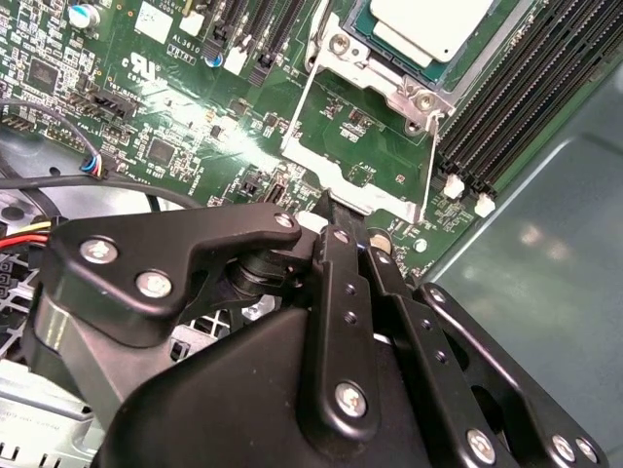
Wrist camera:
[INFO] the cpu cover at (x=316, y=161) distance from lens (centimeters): 19.3
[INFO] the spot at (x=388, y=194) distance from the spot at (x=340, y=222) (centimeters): 6.7
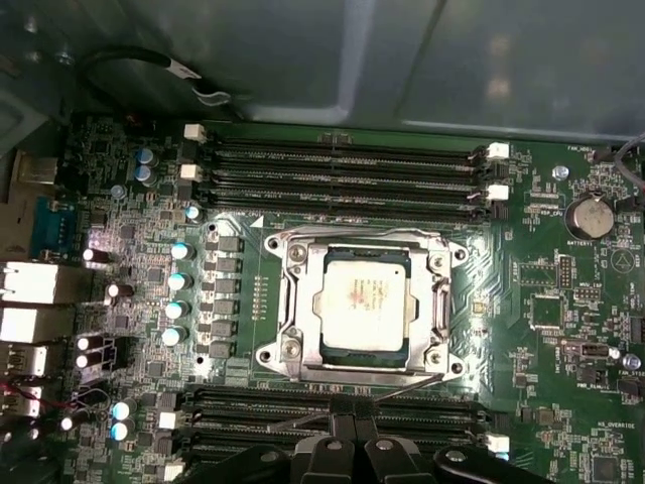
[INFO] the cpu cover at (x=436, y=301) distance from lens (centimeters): 19.4
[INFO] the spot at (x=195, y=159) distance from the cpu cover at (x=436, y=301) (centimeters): 13.6
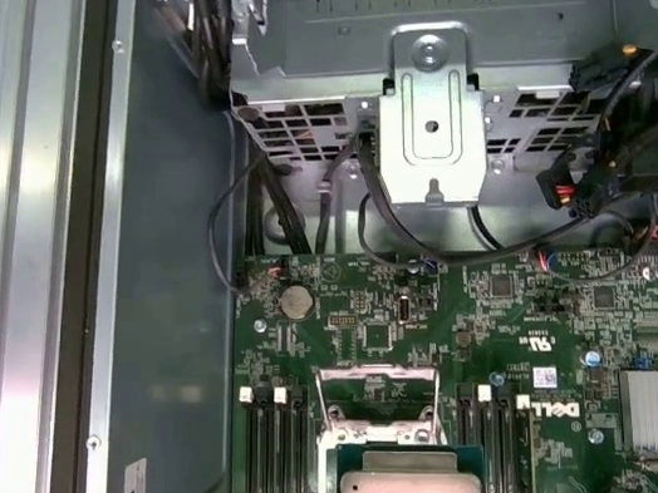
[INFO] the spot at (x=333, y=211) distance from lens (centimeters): 31.1
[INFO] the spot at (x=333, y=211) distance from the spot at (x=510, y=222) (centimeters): 10.8
